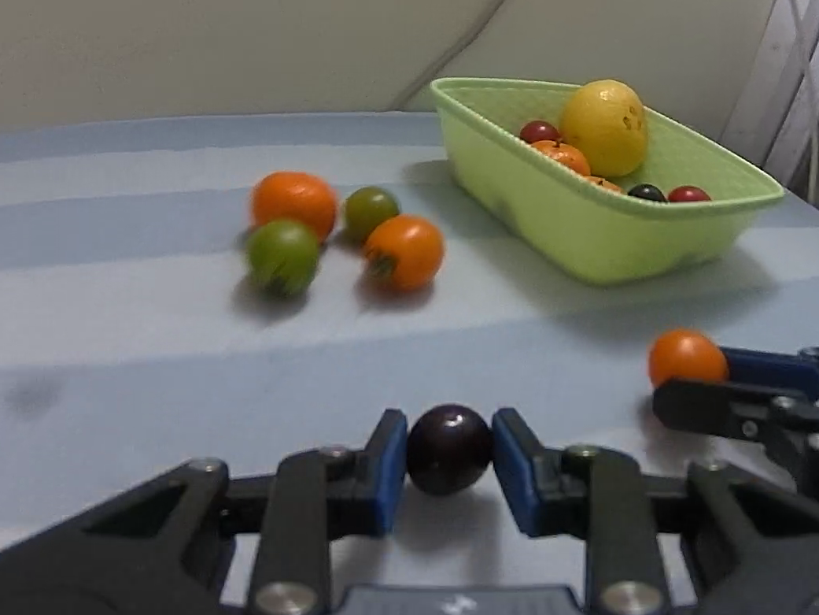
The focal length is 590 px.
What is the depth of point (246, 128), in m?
0.358
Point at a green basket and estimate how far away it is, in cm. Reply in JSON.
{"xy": [603, 235], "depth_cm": 24.8}
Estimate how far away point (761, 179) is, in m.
0.321
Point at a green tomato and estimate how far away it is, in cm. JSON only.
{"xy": [280, 253], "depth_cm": 20.7}
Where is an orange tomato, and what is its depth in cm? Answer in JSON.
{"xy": [403, 253], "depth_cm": 22.3}
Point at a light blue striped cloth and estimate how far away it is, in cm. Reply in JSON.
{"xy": [40, 327], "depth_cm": 17.5}
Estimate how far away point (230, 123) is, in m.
0.361
